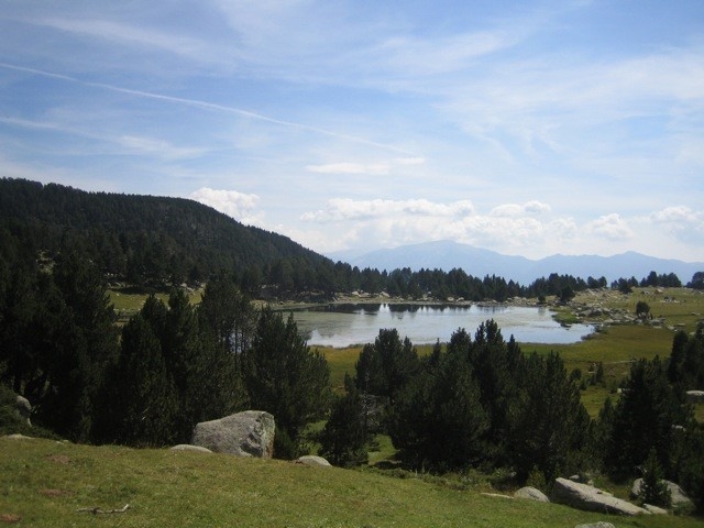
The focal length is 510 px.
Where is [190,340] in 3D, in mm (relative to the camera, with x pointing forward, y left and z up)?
(41156, 12909, -6124)

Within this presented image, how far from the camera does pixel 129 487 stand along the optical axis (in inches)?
756

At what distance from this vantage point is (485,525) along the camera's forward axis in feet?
69.9

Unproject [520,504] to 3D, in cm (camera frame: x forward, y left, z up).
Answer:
(2664, -876, -1246)

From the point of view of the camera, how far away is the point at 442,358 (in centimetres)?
5550

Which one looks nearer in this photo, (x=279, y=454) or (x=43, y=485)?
(x=43, y=485)

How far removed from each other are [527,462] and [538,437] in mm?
2132

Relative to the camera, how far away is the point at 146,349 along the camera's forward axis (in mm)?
34562

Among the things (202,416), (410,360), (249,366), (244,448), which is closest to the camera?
(244,448)

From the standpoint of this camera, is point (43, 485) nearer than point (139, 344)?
Yes

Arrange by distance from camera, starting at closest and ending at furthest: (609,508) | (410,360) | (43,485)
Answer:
(43,485), (609,508), (410,360)

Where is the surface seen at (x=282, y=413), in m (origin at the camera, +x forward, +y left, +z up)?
(45.03, 6.12, -13.06)

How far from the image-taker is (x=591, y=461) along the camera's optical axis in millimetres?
36188

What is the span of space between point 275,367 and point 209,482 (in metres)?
25.9

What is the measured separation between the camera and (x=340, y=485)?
24.8 m

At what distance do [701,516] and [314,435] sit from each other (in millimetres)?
33063

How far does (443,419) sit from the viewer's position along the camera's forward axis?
42875 millimetres

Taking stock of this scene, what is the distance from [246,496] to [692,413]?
124ft

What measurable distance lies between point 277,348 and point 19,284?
24.2m

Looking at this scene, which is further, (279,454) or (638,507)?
(279,454)

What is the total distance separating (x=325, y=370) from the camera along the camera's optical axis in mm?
54156

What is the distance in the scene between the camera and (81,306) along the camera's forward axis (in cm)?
4994

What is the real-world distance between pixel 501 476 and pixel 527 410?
17.9 ft
